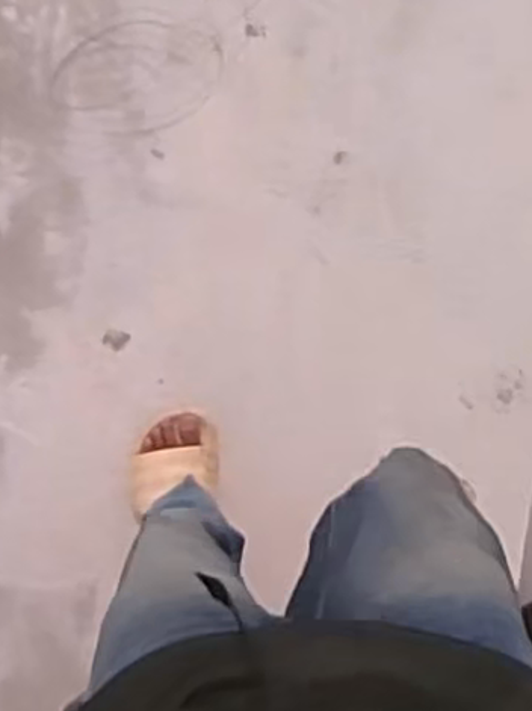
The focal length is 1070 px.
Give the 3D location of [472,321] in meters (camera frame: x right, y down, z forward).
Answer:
(0.296, -0.047, 1.545)

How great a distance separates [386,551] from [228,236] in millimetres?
755

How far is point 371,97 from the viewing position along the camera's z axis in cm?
150.7

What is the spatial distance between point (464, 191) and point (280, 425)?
1.382 feet

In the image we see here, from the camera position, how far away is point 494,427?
1537 mm

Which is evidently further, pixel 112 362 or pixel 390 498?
pixel 112 362

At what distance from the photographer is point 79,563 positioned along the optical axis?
150.3 centimetres

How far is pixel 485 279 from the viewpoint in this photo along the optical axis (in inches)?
60.74

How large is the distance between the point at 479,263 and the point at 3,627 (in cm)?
85.1

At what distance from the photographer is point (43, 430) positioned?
1476 millimetres

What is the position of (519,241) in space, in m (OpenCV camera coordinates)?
(0.361, -0.161, 1.544)

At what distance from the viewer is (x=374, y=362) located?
1.537 metres

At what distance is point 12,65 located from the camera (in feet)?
4.817

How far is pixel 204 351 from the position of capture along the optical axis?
1.511 m

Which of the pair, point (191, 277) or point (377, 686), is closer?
point (377, 686)

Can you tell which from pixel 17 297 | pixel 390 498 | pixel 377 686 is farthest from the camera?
pixel 17 297

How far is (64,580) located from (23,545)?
0.252 feet

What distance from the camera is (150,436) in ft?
4.865

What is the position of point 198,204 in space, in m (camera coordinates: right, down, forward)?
(-0.094, -0.208, 1.510)

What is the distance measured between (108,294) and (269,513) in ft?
1.249

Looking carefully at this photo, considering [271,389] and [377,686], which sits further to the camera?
[271,389]

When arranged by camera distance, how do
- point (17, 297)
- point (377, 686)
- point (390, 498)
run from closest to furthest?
point (377, 686) < point (390, 498) < point (17, 297)

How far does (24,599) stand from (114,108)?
69.7 cm
